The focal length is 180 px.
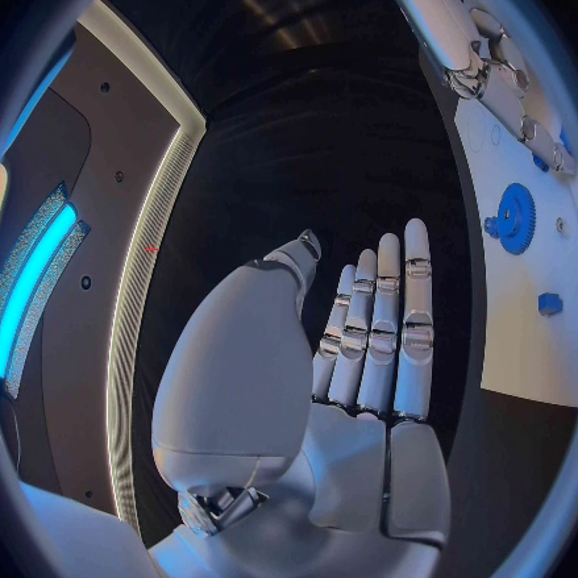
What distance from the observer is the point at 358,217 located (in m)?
0.63

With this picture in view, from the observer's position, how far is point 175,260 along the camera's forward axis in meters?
1.09

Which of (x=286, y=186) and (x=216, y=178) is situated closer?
(x=286, y=186)

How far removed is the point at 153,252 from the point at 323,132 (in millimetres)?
1390

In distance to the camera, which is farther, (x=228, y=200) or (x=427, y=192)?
(x=228, y=200)

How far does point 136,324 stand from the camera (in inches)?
41.81

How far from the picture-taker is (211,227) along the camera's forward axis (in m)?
0.98

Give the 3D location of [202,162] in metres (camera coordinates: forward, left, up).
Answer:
(1.271, 0.735, 0.862)

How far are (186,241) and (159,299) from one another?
391 mm

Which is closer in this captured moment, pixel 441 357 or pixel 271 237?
pixel 441 357

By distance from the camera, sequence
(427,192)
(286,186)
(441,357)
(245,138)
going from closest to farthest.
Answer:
(441,357)
(427,192)
(286,186)
(245,138)

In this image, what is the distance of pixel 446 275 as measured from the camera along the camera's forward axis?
1.503 ft

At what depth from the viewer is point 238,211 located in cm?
91.1

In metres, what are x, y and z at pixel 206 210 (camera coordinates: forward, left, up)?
(1.055, 0.542, 0.417)

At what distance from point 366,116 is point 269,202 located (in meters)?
0.64

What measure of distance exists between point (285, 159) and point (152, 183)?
3.953 feet

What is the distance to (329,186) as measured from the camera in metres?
0.71

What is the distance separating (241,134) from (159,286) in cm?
107.8

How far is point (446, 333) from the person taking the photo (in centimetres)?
41.4

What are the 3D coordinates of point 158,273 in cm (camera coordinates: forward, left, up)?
(116.5, 100.9, 10.7)

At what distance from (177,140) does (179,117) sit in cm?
22.7

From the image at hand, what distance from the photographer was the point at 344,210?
0.66m

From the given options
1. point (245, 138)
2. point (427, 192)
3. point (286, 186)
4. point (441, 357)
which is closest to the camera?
point (441, 357)
